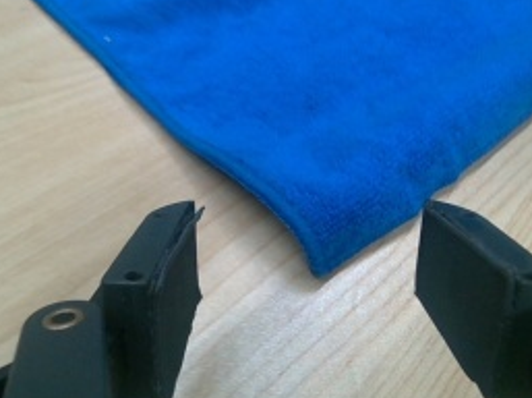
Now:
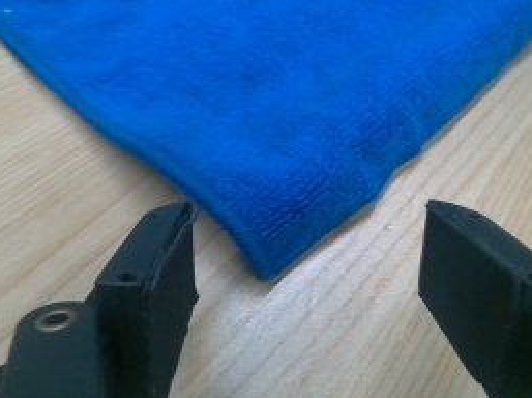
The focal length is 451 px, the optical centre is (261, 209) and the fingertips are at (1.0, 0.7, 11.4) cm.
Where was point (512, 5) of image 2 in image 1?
out of view
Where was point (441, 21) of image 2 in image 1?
[481, 68]
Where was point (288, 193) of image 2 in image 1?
[345, 204]
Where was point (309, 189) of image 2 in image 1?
[362, 202]
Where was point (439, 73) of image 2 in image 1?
[478, 113]
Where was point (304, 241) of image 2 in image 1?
[354, 246]
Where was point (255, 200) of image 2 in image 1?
[318, 206]
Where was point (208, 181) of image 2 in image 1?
[278, 188]
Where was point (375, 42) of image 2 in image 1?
[422, 83]
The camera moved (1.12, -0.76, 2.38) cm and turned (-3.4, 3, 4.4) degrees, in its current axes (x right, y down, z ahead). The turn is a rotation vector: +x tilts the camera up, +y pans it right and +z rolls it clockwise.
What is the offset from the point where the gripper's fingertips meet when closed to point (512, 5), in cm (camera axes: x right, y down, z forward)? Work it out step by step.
Match in image 1: out of view, so can't triangulate
Depth ~ 17.8 cm
Right of the camera ~ 10.0 cm
Down from the camera ~ -8.2 cm
From the fingertips = (right, down, depth) - fingertips = (10.0, -8.2, 17.8) - (1.0, 0.7, 11.4) = (9.0, -8.9, 6.4) cm
Between the fingers? no
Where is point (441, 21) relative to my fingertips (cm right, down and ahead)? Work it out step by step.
Match in image 1: (481, 68)
Lens distortion: small
Corrected for the turn = (481, 68) rotated by (3.4, -3, -4.4) degrees = (444, 26)
Parallax in y = 26 - 21 = 5 px, too small to triangulate
Depth ~ 17.2 cm
Right of the camera = (x - centre x) * depth / focal length = (441 - 261) * 17.2 / 451 = 6.9 cm
Down from the camera = (y - centre y) * depth / focal length = (21 - 209) * 17.2 / 451 = -7.2 cm
From the fingertips = (right, down, depth) - fingertips = (6.9, -7.2, 17.2) - (1.0, 0.7, 11.4) = (5.9, -7.9, 5.8) cm
Between the fingers? no
